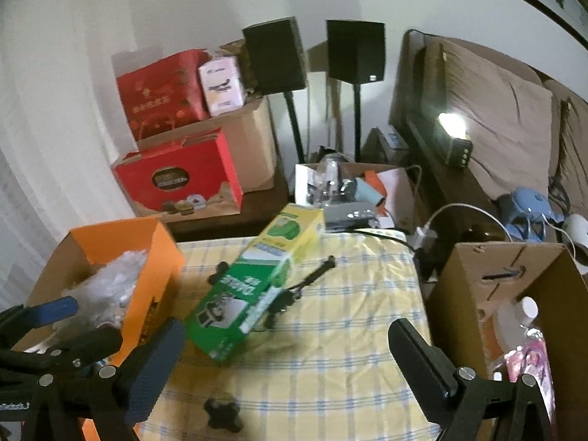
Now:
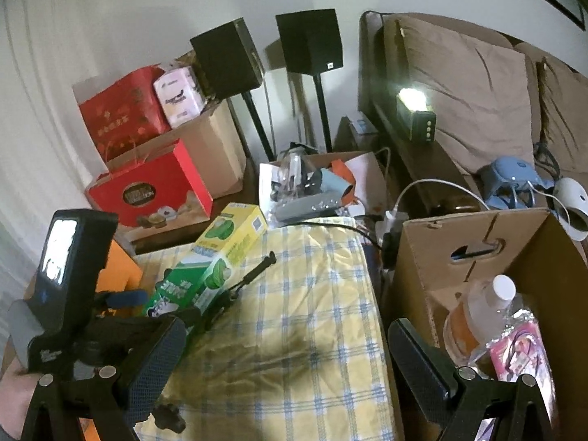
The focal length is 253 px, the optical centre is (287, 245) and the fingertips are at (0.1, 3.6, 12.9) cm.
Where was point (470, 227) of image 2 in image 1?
[504, 254]
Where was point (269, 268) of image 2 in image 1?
[329, 272]
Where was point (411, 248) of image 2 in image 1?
[463, 267]
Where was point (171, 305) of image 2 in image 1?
[237, 301]
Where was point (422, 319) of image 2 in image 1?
[468, 330]
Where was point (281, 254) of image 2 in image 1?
[339, 259]
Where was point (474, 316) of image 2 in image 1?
[503, 330]
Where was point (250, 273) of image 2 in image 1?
[312, 274]
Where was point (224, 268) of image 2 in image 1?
[289, 267]
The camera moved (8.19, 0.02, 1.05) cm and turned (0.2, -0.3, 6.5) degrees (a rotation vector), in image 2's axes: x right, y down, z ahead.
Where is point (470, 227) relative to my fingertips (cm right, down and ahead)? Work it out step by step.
In image 1: (504, 254)
Lens distortion: too large to triangulate
Depth: about 24.1 cm
Right of the camera: about 21.6 cm
Down from the camera: about -2.1 cm
Offset = (right, down, depth) - fingertips = (21.6, -2.1, 24.1) - (0.1, 3.6, 12.9) = (21.5, -5.7, 11.2) cm
Would closing now pinch that exact spot? no
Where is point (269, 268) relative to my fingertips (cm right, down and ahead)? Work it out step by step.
In image 1: (329, 272)
Lens distortion: small
With the camera's turn undone = (329, 272) rotated by (-0.2, 0.3, -6.5) degrees = (333, 268)
Shift in x = 333 - 269 = 64 px
Pixels from centre = 333 - 287 = 46 px
Depth = (focal length * move right - pixels from centre * move ahead) / shift = (253 * 8.19 - 46 * 1.05) / 64 = (2072.07 - 48.3) / 64 = 2023.77 / 64 = 31.6 cm
Right of the camera = (x - centre x) * depth / focal length = (269 - 287) * 31.6 / 253 = -2.2 cm
Down from the camera = (y - centre y) * depth / focal length = (268 - 245) * 31.6 / 253 = 2.9 cm
Offset = (right, down, depth) - fingertips = (-2.2, 2.9, 31.6) - (0.1, 3.6, 12.9) = (-2.3, -0.7, 18.7) cm
Would closing now pinch that exact spot? no
